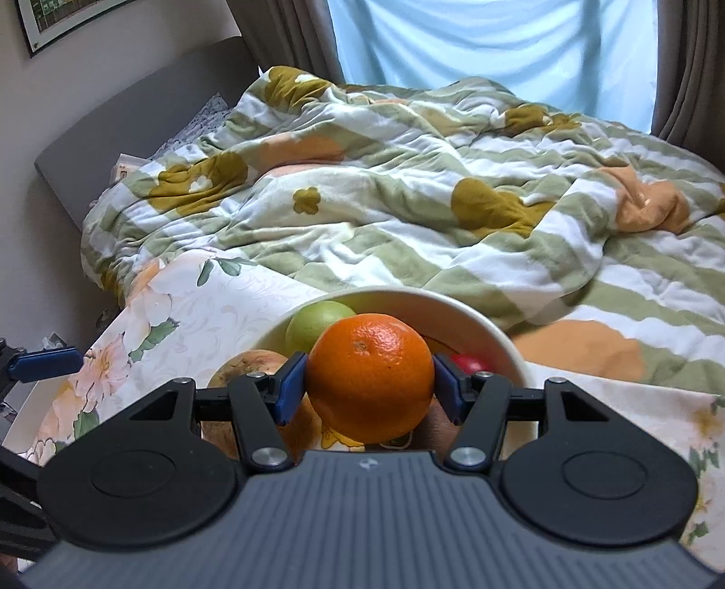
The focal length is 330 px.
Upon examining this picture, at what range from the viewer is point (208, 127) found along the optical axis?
1.101 meters

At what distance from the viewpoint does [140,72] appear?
0.951m

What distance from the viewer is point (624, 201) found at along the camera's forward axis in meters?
0.479

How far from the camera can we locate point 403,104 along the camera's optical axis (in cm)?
84.8

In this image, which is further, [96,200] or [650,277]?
[96,200]

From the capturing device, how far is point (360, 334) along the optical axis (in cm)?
11.9

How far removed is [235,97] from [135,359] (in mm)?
1401

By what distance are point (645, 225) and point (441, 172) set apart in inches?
16.45

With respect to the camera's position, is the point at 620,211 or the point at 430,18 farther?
the point at 430,18

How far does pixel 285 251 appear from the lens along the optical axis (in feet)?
2.097

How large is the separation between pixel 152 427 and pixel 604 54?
1376 millimetres

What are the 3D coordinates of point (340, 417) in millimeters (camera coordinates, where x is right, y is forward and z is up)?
(-9, 114, -50)

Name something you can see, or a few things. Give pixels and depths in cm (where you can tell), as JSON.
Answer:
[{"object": "orange", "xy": [369, 376], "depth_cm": 11.0}, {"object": "green apple", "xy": [317, 320]}, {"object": "small red fruit", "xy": [471, 363]}, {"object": "cream bowl", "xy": [476, 317], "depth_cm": 19.7}]

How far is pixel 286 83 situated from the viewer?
906 millimetres

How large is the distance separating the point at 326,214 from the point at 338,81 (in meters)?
0.950

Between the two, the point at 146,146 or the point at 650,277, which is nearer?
the point at 650,277

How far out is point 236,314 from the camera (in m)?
0.290

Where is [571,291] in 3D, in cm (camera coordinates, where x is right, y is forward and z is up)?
(28.4, 40.7, -1.8)
